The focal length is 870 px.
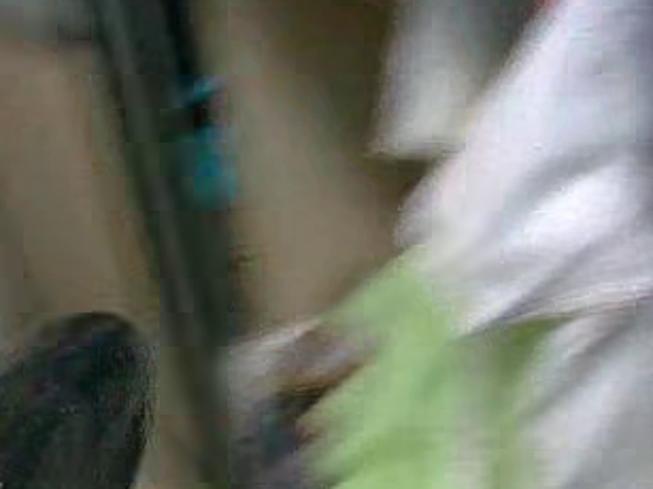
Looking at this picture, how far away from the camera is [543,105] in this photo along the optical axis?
18.75 inches

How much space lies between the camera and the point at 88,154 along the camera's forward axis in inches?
39.05

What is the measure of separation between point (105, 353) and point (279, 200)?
92.3 cm

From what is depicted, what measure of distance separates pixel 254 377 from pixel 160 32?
0.386 m

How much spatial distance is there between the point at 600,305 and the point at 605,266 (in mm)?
25

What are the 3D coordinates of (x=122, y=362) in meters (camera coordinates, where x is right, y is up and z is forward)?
(-0.021, -0.012, 0.092)

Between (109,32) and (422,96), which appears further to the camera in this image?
(109,32)

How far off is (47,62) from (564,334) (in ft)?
2.353

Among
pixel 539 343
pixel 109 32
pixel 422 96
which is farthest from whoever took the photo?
pixel 109 32

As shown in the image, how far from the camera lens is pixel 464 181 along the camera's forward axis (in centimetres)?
50.7

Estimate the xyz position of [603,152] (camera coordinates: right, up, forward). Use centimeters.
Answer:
(15.0, 5.0, 46.9)

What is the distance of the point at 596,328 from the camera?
0.489 m

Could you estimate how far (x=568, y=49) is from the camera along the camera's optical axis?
469 millimetres

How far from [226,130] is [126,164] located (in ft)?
0.423

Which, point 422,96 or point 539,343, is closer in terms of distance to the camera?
point 539,343

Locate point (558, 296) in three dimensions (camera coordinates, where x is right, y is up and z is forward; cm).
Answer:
(13.1, -3.0, 48.2)

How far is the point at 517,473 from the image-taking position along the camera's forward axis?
1.781 ft

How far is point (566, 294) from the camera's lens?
48.0 centimetres

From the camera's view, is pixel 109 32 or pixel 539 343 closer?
pixel 539 343

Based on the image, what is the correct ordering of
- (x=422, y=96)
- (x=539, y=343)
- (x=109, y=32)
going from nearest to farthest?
1. (x=539, y=343)
2. (x=422, y=96)
3. (x=109, y=32)

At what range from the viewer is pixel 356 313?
736 millimetres

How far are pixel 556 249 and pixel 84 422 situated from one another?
0.419m

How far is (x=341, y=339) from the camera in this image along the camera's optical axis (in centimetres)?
89.8
